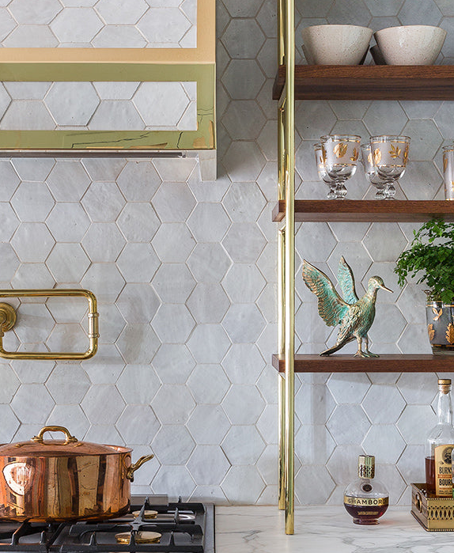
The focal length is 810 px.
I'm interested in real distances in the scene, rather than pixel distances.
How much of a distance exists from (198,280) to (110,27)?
0.71m

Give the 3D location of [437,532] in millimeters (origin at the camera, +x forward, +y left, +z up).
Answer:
(1830, -482, -586)

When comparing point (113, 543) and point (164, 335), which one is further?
point (164, 335)

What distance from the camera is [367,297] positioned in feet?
6.61

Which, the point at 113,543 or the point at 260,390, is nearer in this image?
the point at 113,543

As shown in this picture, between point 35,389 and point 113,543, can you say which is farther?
point 35,389

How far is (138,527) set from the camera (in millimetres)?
1766

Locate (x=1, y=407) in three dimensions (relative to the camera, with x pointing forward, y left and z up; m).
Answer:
(2.17, 0.61, -0.35)

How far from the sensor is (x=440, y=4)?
88.3 inches

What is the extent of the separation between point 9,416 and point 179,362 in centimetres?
48

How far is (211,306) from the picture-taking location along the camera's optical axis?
2.20 meters

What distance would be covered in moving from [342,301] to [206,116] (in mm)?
574

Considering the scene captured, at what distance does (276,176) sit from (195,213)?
9.5 inches

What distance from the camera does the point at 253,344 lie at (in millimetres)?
2198

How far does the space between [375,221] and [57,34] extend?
0.93m

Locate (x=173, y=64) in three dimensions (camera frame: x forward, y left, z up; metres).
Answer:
(1.78, 0.11, 0.45)

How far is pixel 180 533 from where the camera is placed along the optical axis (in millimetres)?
1794

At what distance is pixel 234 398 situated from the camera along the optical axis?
219 centimetres

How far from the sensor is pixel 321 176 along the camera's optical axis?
2014mm

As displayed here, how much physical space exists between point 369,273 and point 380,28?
662 millimetres

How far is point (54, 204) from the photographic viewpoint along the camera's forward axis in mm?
2200
